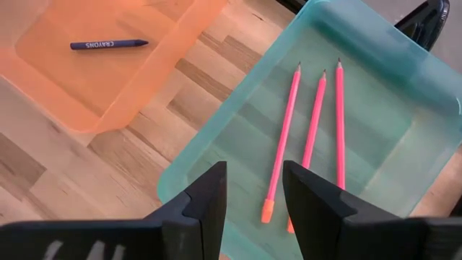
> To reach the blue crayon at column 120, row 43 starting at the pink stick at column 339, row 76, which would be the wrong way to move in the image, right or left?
Right
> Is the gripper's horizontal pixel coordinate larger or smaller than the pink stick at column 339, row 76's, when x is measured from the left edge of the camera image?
Smaller
